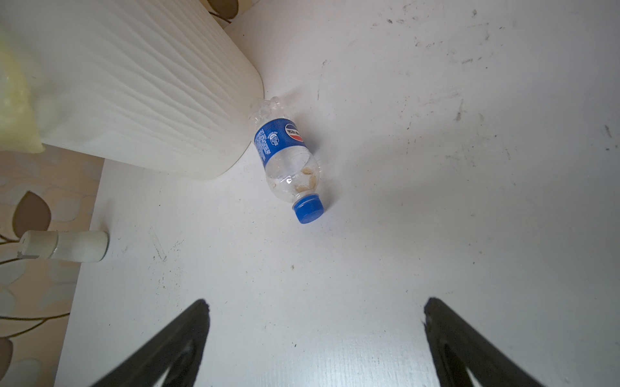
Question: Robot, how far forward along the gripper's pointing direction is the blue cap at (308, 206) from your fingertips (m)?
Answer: 0.133 m.

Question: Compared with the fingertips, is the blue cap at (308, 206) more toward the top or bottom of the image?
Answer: Top.

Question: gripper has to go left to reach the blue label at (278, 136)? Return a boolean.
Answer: True

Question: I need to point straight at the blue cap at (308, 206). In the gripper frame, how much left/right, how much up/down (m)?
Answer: 0.008 m to the left, 0.028 m down.

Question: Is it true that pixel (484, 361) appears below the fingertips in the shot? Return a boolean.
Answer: True.

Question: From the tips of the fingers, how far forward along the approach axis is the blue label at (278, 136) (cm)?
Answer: 18.0 cm.

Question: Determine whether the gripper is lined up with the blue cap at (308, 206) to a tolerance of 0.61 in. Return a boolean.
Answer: False

